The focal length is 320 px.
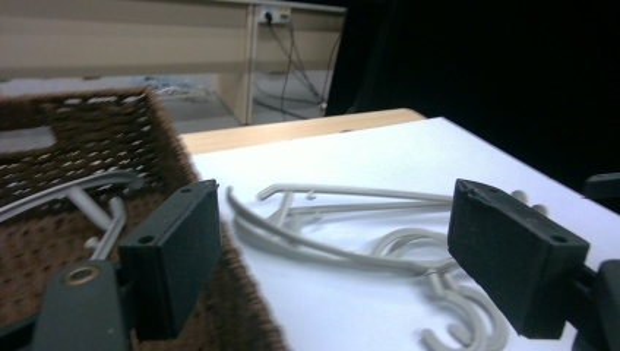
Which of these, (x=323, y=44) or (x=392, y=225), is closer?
(x=392, y=225)

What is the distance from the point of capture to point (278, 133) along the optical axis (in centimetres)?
57.2

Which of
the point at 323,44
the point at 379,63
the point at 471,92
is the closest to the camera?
the point at 471,92

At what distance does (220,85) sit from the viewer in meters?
2.016

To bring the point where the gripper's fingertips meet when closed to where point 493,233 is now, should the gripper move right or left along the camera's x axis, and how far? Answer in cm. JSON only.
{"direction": "right", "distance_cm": 3.8}

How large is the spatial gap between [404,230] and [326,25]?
164.4 centimetres

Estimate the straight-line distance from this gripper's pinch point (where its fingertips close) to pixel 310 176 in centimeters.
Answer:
33.9

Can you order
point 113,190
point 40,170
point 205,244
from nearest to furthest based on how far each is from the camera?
point 205,244, point 40,170, point 113,190

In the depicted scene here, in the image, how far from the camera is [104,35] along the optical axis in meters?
1.266

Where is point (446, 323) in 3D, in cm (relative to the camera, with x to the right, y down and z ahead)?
(12.8, 13.9, 29.5)

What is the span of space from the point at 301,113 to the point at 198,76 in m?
0.820

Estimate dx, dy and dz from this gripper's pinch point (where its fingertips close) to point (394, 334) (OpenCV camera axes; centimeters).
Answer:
(6.5, 13.3, 16.4)

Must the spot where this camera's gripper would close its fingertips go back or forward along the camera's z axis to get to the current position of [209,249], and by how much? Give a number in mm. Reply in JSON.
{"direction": "back", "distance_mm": 23}

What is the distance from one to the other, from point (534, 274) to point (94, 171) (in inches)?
14.87

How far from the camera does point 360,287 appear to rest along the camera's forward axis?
313 millimetres

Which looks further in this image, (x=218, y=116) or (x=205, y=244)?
(x=218, y=116)

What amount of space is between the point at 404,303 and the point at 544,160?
37.29 inches

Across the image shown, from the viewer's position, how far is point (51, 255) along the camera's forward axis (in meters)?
0.278

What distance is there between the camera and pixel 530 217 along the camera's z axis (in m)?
0.076

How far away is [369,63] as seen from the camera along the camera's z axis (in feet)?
4.936

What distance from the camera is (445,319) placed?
298mm

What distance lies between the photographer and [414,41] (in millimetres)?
1336

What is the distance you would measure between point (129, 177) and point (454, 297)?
35.5 centimetres

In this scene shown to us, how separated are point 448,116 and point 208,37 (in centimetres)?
113.5

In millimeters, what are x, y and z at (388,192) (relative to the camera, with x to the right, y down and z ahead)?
(102, 22, 411)

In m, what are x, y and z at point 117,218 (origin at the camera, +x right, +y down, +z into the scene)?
(-0.188, 0.042, 0.309)
